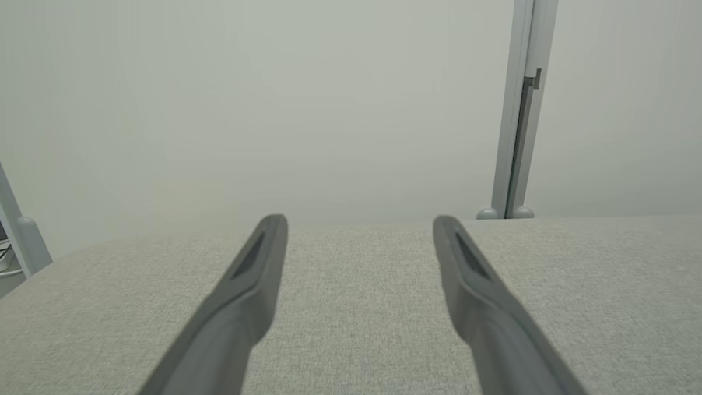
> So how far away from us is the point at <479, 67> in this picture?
64 centimetres.
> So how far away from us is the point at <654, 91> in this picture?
63 centimetres.
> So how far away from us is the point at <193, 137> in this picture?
74 centimetres.
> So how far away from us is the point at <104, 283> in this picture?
39 centimetres.
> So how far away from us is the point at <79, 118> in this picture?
75 centimetres.
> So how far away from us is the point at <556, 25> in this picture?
60 centimetres.
